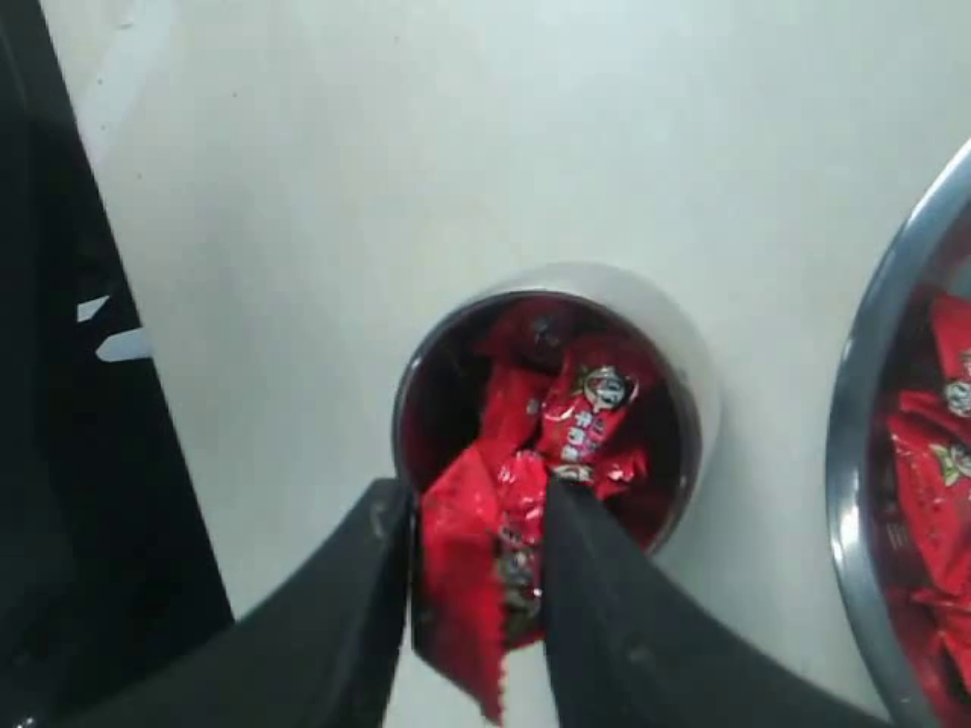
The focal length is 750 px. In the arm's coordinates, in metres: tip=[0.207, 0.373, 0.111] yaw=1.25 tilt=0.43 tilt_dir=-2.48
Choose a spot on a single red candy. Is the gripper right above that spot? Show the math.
Single red candy: pixel (460, 586)
Spot straight below the gripper: (480, 531)
Error right in the picture ≈ 0.002 m
Error up in the picture ≈ -0.003 m
Picture right, in the arm's axes = (cos(yaw), sin(yaw)) = (cos(1.25), sin(1.25)) = (0.315, 0.949)
Picture up, in the arm's axes = (-sin(yaw), cos(yaw)) = (-0.949, 0.315)
Move = error right × picture right + error up × picture up = 0.002 × (0.315, 0.949) + (-0.003) × (-0.949, 0.315) = (0.003, 0.001) m
Target = tip + move = (0.207, 0.373) + (0.003, 0.001) = (0.210, 0.374) m
Length of the move = √(0.003² + 0.001²) = 0.003 m
Lined up (within 0.02 m)? 0.003 < 0.02, so yes
